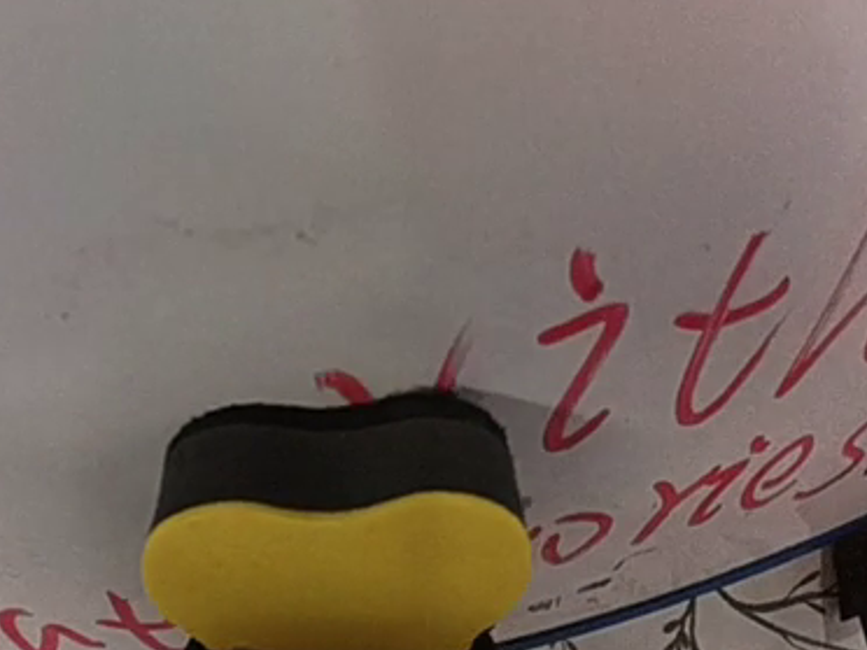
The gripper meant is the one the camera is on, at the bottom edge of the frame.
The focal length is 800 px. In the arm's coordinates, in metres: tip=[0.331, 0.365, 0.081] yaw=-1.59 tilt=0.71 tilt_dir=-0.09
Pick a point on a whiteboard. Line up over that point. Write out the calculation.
Whiteboard: at (96, 59)
Spot straight below the gripper: (341, 632)
Offset right in the picture ≈ -0.021 m
Offset up in the picture ≈ 0.054 m
Picture right, in the arm's axes = (cos(yaw), sin(yaw)) = (cos(-1.59), sin(-1.59)) = (-0.019, -1.000)
Picture up, in the arm's axes = (-sin(yaw), cos(yaw)) = (1.000, -0.019)
Move = offset right × picture right + offset up × picture up = -0.021 × (-0.019, -1.000) + 0.054 × (1.000, -0.019) = (0.054, 0.020) m
New position = tip + move = (0.331, 0.365) + (0.054, 0.020) = (0.385, 0.385) m
Distance to move = √(0.054² + 0.020²) = 0.058 m
Lined up to begin with (within 0.02 m)? 0.058 ≥ 0.02, so no
